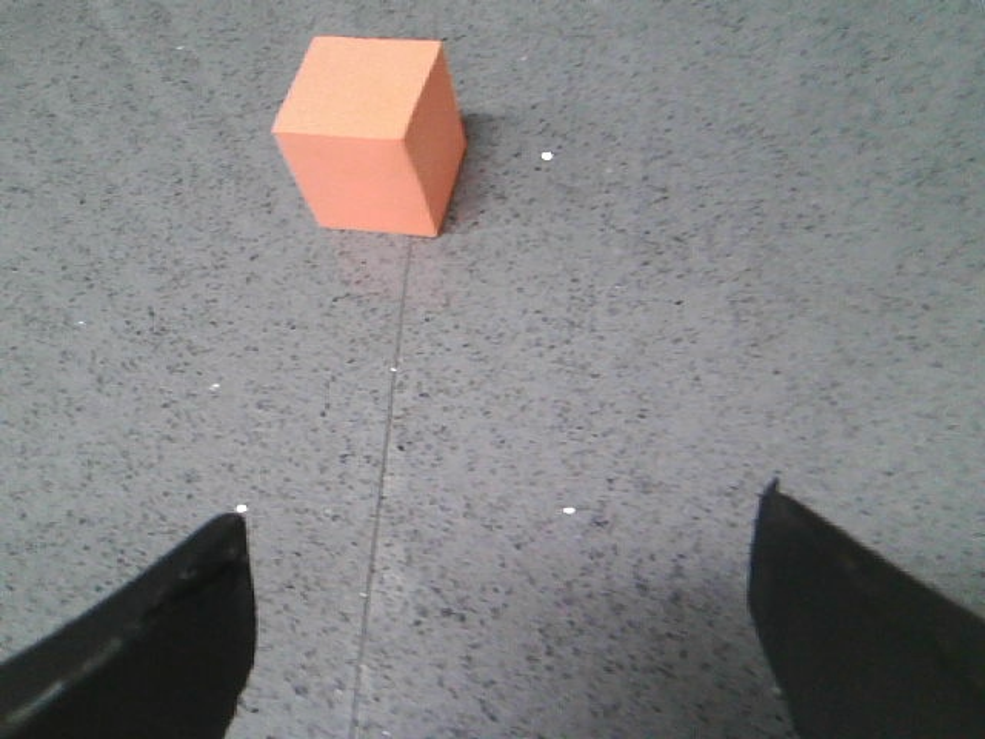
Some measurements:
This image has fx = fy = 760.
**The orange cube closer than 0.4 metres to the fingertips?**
Yes

